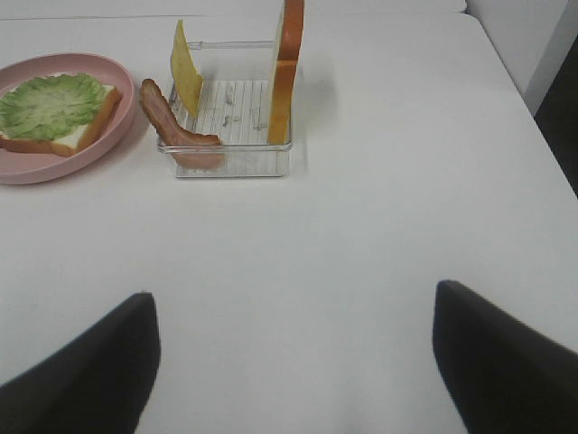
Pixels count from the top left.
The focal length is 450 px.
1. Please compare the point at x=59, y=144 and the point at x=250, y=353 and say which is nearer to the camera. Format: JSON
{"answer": "point at x=250, y=353"}
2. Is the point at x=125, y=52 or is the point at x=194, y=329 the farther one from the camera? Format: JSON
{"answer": "point at x=125, y=52"}
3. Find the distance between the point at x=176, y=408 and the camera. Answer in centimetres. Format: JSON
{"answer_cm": 33.0}
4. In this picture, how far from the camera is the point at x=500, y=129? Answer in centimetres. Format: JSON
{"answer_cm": 51.7}
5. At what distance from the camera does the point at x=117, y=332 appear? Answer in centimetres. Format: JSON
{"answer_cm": 9.4}
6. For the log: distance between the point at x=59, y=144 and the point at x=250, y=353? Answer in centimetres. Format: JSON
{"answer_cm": 30.4}
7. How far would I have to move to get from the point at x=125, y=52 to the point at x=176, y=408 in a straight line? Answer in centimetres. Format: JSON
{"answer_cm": 48.4}
